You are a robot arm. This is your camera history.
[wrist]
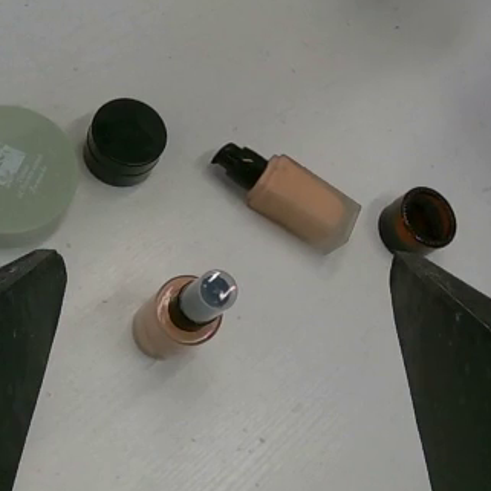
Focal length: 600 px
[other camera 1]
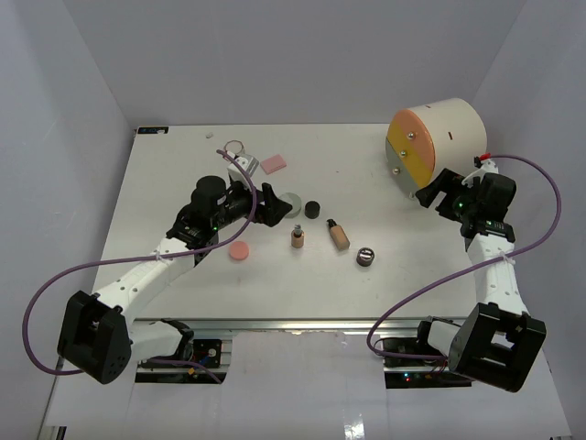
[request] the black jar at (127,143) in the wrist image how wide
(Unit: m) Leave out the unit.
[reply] 0.044
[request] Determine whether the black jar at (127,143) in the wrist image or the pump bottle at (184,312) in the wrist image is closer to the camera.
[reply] pump bottle
